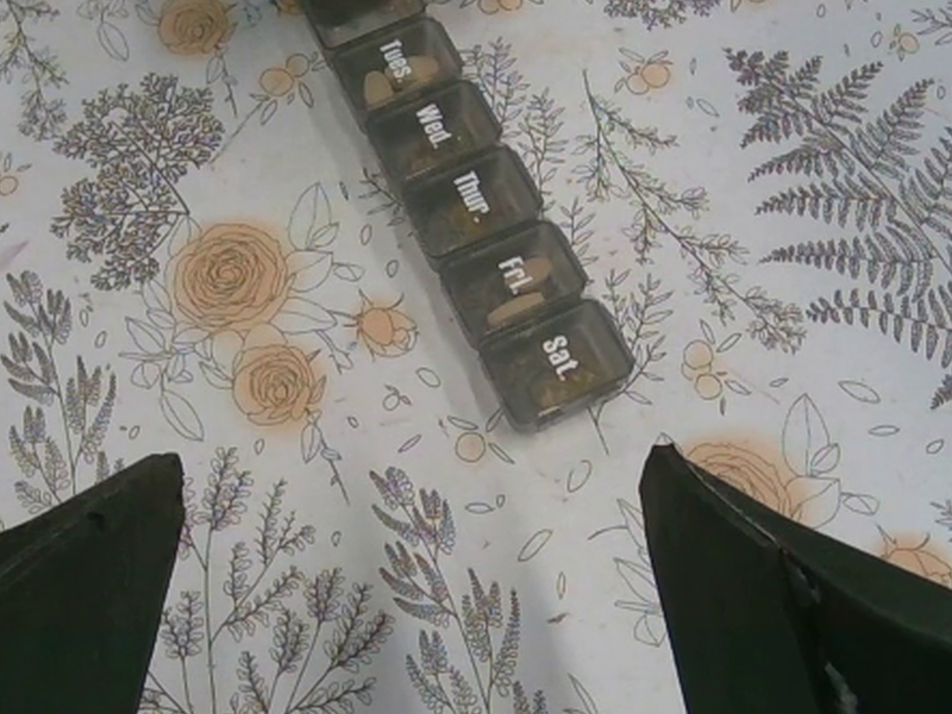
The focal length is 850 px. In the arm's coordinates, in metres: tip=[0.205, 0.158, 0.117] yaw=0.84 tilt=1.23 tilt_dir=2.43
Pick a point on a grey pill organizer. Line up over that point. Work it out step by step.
Grey pill organizer: pixel (555, 355)
Going straight down, the gripper lands at: (429, 556)
Error right in the picture ≈ 0.037 m
Error up in the picture ≈ 0.053 m
Picture right, in the arm's axes = (cos(yaw), sin(yaw)) = (cos(0.84), sin(0.84)) = (0.667, 0.745)
Picture up, in the arm's axes = (-sin(yaw), cos(yaw)) = (-0.745, 0.667)
Move = error right × picture right + error up × picture up = 0.037 × (0.667, 0.745) + 0.053 × (-0.745, 0.667) = (-0.015, 0.063) m
New position = tip + move = (0.205, 0.158) + (-0.015, 0.063) = (0.190, 0.221) m
Length of the move = √((-0.015)² + 0.063²) = 0.065 m
Lined up already (within 0.02 m)? 0.065 ≥ 0.02, so no
